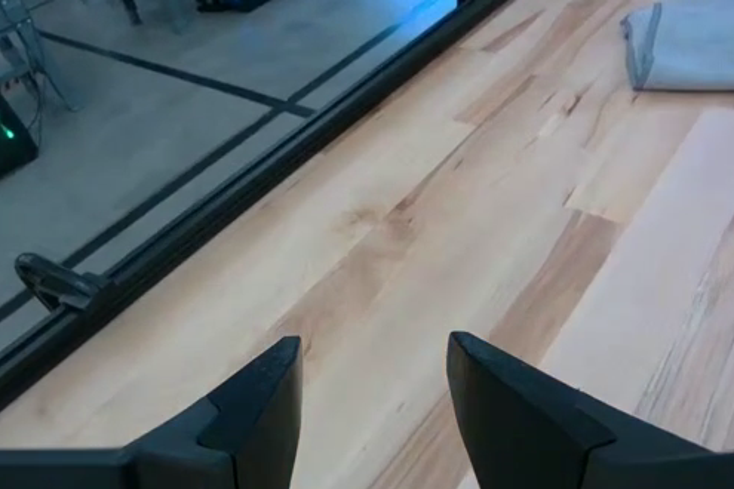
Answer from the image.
Operator: left shift needed to align gripper with the black frame rail near (221, 223)?
Robot: Yes.
Operator: how far do the fingers have to go forward to get to the black frame rail near (221, 223)
Robot: 24.5 cm.
